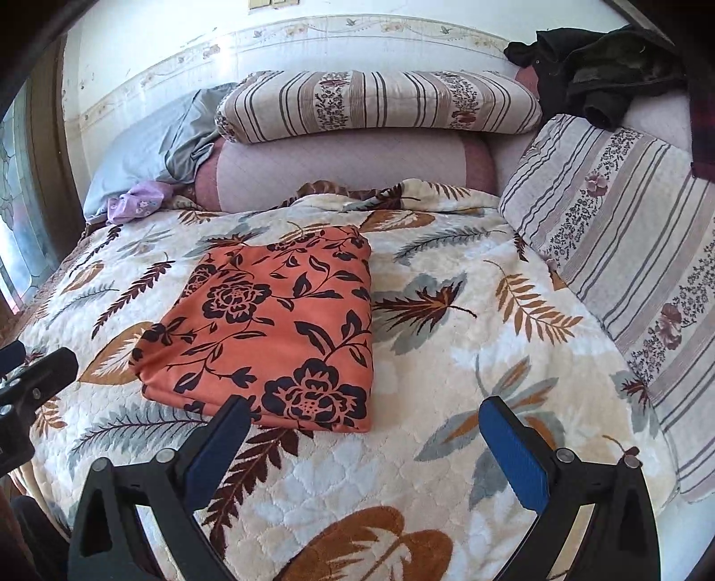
Question: Estimate the distance from the camera to the point at (x=553, y=291). [centimetres]
Answer: Around 37.1 centimeters

Question: Camera distance of the point at (x=546, y=149) in centimetres?
Answer: Around 42.4 centimeters

Question: Looking at this photo, is the point at (x=200, y=159) or the point at (x=372, y=467) farther from where the picture was taken?
Answer: The point at (x=200, y=159)

Question: Where along the depth axis is the point at (x=406, y=420), counting from the camera in centimetres?
Answer: Around 23.6 centimeters

Question: How far off is the point at (x=192, y=368) from whoever took this picture in centimetres?
Answer: Around 21.6 centimeters

Question: i need the depth for the point at (x=577, y=416)
[centimetres]
Answer: Around 21.4 centimeters

Question: Let me check the distance from the point at (x=200, y=159) to the point at (x=372, y=467). [centimetres]
Answer: Around 79.7 centimeters

